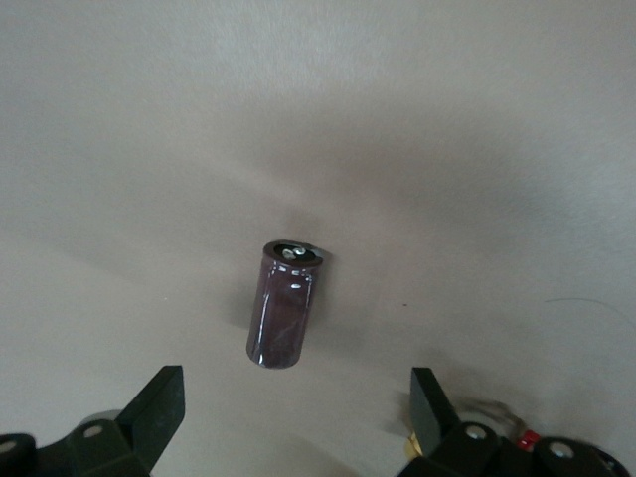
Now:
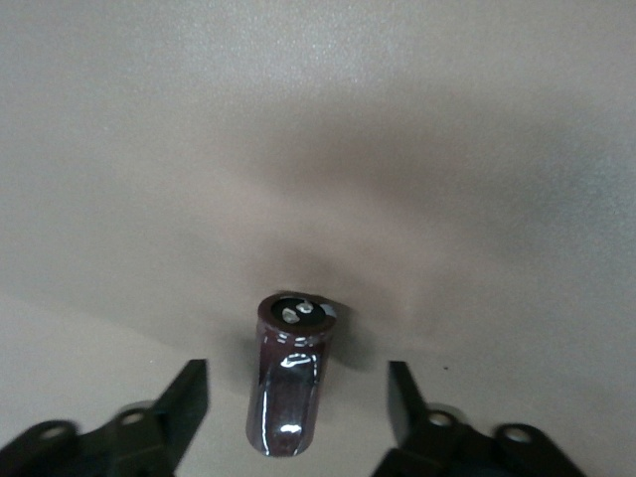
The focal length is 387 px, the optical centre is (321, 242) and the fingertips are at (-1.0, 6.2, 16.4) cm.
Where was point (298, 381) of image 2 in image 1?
[293, 305]
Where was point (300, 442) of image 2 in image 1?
[291, 356]
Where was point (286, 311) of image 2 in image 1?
[285, 251]
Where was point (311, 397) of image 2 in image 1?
[303, 319]
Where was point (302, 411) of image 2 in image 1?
[294, 331]
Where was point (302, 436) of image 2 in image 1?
[293, 352]
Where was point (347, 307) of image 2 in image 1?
[331, 254]
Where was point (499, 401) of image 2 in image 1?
[443, 332]
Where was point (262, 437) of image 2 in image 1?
[261, 351]
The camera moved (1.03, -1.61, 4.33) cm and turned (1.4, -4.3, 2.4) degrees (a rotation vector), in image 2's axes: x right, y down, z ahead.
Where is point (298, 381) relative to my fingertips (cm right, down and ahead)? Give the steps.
Match in image 1: (293, 305)
Lens distortion: small
With the camera's turn undone = (293, 305) rotated by (-1.4, 4.3, -2.4) degrees = (325, 315)
Disparity in y = 315 - 381 = -66 px
Pixels from centre = 315 - 242 = 73 px
Depth = (focal length * move down - pixels from centre * move ahead) / disparity = (387 * (-1.61) - 73 * 4.33) / (-66) = (-623.07 - 316.09) / (-66) = -939.16 / (-66) = 14.2 cm
Right of the camera = (x - centre x) * depth / focal length = (298 - 321) * 14.2 / 387 = -0.8 cm
Down from the camera = (y - centre y) * depth / focal length = (381 - 242) * 14.2 / 387 = 5.1 cm
From the fingertips = (right, down, depth) - fingertips = (-0.8, 5.1, 14.2) - (-1.0, 6.2, 16.4) = (0.2, -1.1, -2.2) cm
Between the fingers? maybe
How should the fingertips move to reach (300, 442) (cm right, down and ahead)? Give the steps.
Match in image 1: (291, 356)
Lens distortion: small
With the camera's turn undone = (291, 356) rotated by (-1.4, 4.3, -2.4) degrees = (325, 367)
Disparity in y = 367 - 442 = -75 px
Pixels from centre = 367 - 242 = 125 px
Depth = (focal length * move down - pixels from centre * move ahead) / disparity = (387 * (-1.61) - 125 * 4.33) / (-75) = (-623.07 - 541.25) / (-75) = -1164.32 / (-75) = 15.5 cm
Right of the camera = (x - centre x) * depth / focal length = (300 - 321) * 15.5 / 387 = -0.8 cm
Down from the camera = (y - centre y) * depth / focal length = (442 - 242) * 15.5 / 387 = 8.0 cm
From the fingertips = (right, down, depth) - fingertips = (-0.8, 8.0, 15.5) - (-1.0, 6.2, 16.4) = (0.2, 1.8, -0.9) cm
Between the fingers? maybe
